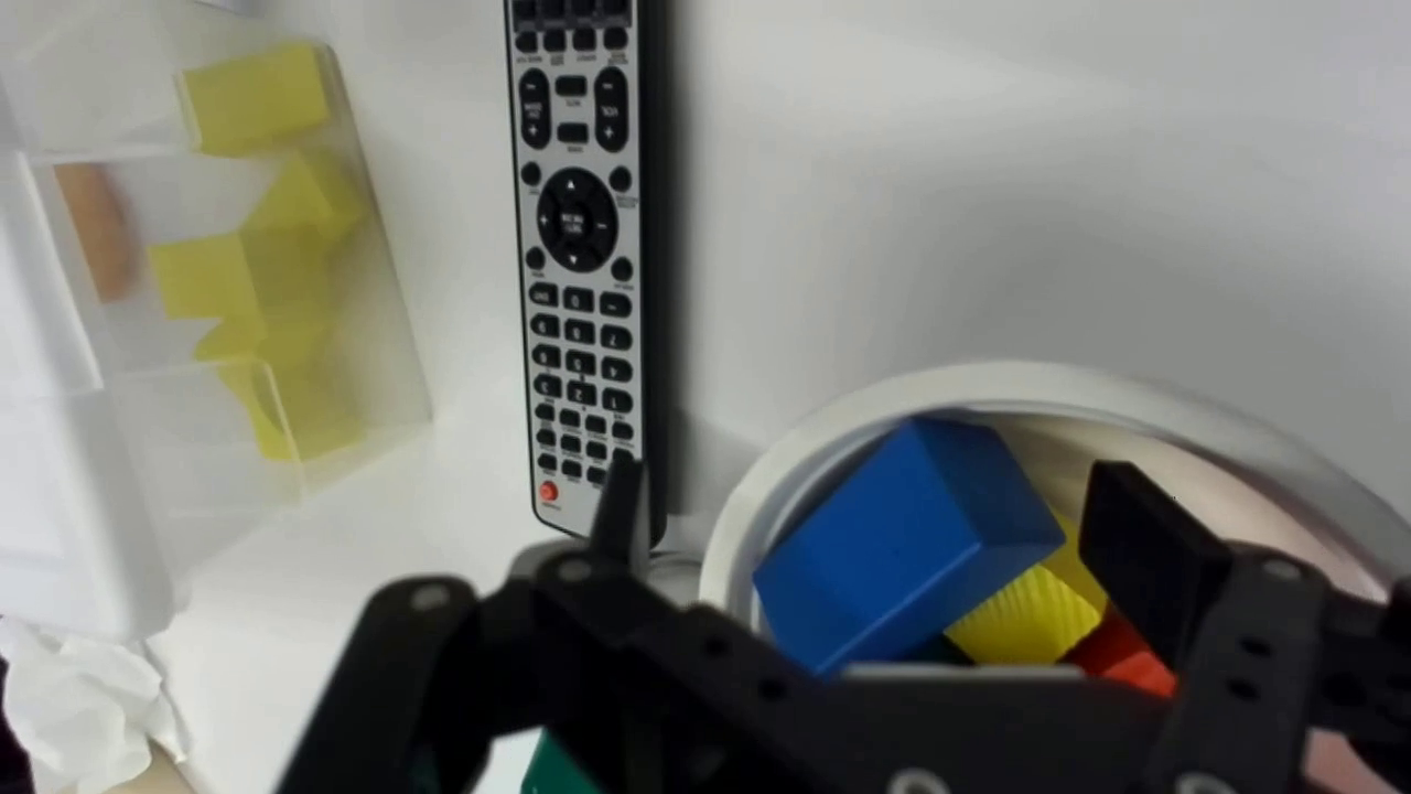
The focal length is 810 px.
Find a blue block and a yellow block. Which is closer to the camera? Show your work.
Blue block: pixel (933, 527), depth ≈ 15.3 cm
Yellow block: pixel (257, 97), depth ≈ 26.9 cm
Depths: 15.3 < 26.9
Closer to the camera: blue block
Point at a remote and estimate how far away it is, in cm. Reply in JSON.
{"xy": [585, 194], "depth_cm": 22.1}
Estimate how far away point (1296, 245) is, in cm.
16.4
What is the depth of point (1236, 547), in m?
0.123
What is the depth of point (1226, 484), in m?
0.173
